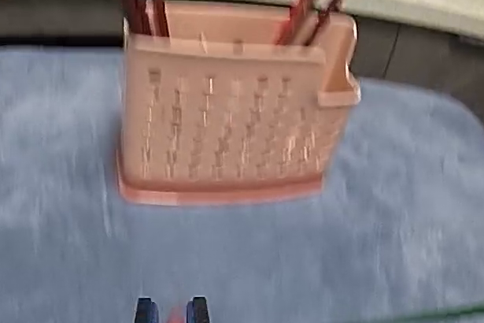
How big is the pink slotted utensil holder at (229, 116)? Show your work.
True size ~ 16.2 cm
Opposite edges: (233, 202), (247, 4)
Size in pixels = sqrt((247 - 233)**2 + (202 - 4)**2) = 198 px
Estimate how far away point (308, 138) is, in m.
0.379
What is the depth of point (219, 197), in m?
0.404
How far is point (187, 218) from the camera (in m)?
0.389
